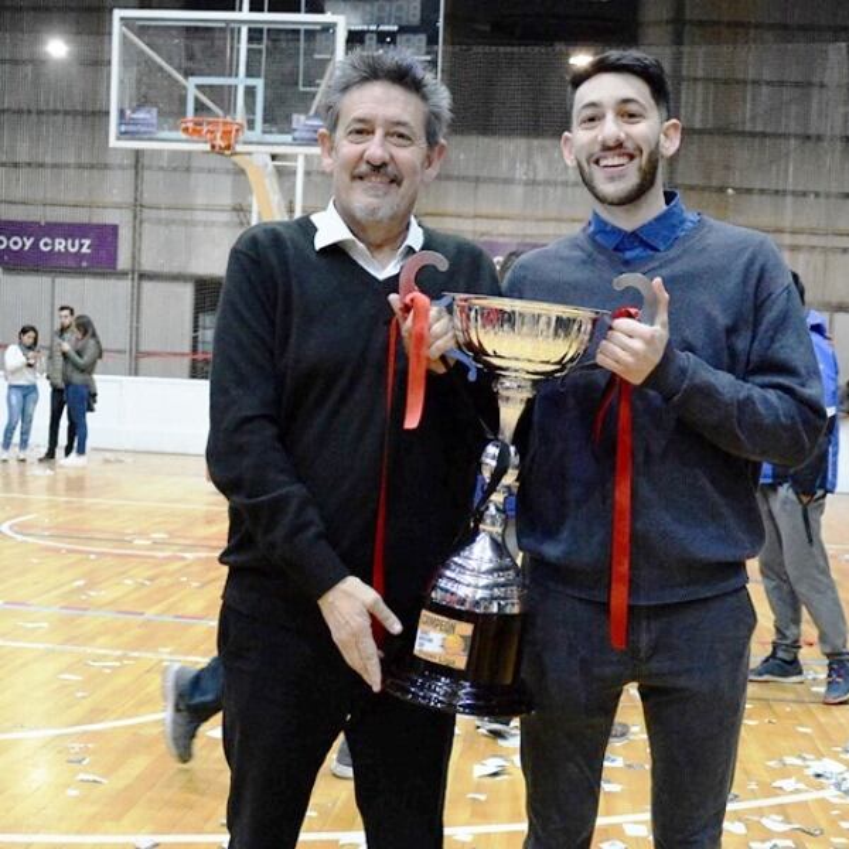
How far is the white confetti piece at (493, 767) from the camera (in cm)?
344.6
